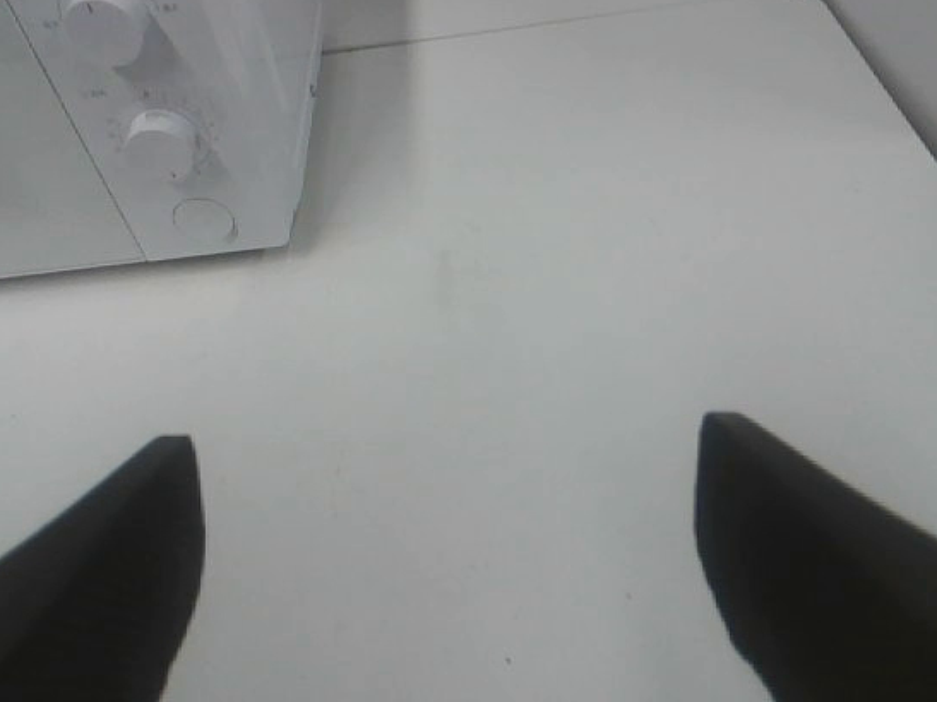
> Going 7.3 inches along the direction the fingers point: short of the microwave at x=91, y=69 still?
yes
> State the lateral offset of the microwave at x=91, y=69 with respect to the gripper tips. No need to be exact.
17 centimetres to the left
